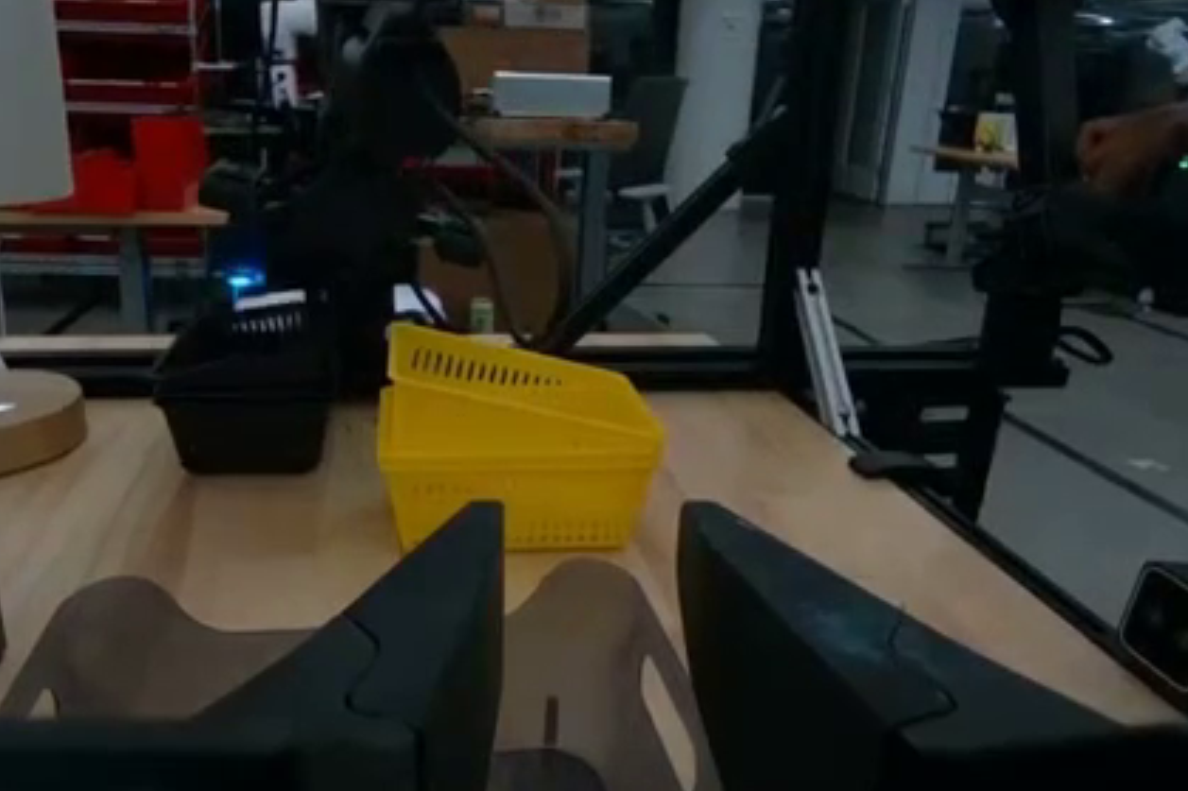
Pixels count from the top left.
Operator: What's the minimum gripper opening that fits around the yellow basket at (x=525, y=429) in millimeters? Just the number.
Robot: 152
Operator: What's the minimum gripper opening that fits around the black basket at (x=248, y=364) in millimeters? Just the number.
Robot: 111
Operator: distance from the black basket at (x=248, y=364) to the yellow basket at (x=525, y=429) in millimeters? Just the number.
Robot: 204
